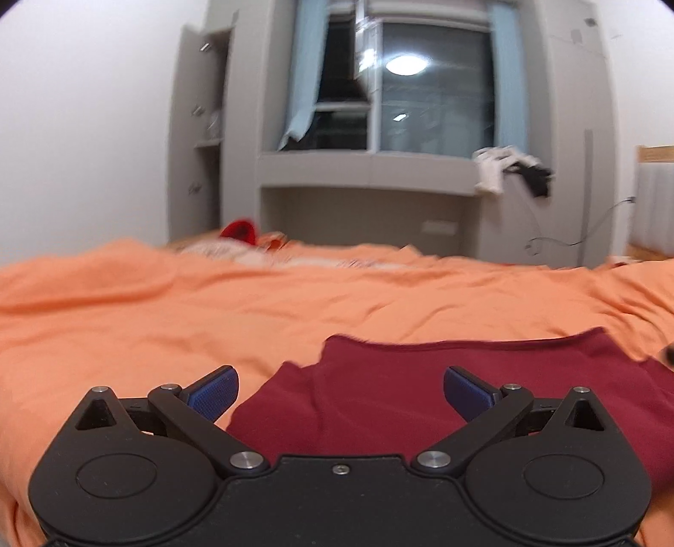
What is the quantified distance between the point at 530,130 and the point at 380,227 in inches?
54.48

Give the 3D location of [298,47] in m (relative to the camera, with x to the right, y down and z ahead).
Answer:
(-0.315, -1.799, 2.070)

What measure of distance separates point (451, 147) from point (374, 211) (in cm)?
91.9

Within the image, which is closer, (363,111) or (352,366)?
(352,366)

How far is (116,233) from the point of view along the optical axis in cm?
146.3

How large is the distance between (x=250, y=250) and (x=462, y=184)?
1303mm

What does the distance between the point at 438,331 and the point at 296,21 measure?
2757 millimetres

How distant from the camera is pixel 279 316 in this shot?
0.48 metres

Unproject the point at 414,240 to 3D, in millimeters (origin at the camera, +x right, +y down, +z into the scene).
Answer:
(573, -251, 2344)

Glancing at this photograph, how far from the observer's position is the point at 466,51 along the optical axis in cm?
219.7

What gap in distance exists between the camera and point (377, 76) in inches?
89.87

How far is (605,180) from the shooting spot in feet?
4.89

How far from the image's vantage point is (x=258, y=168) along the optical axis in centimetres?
191.3

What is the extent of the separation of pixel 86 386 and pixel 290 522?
0.28m

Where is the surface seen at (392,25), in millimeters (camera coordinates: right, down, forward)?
(472, -2235, 2207)

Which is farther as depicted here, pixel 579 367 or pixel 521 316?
pixel 521 316

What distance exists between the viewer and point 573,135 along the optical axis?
1.49m

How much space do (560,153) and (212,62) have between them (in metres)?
2.52

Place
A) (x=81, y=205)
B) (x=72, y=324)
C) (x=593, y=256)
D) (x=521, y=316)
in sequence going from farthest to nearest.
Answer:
(x=593, y=256) → (x=81, y=205) → (x=521, y=316) → (x=72, y=324)

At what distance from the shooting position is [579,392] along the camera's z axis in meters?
0.07

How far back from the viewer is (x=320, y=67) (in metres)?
2.10

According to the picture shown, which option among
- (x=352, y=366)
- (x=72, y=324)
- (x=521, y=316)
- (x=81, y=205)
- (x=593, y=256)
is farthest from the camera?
(x=593, y=256)

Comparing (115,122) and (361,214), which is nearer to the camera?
(115,122)
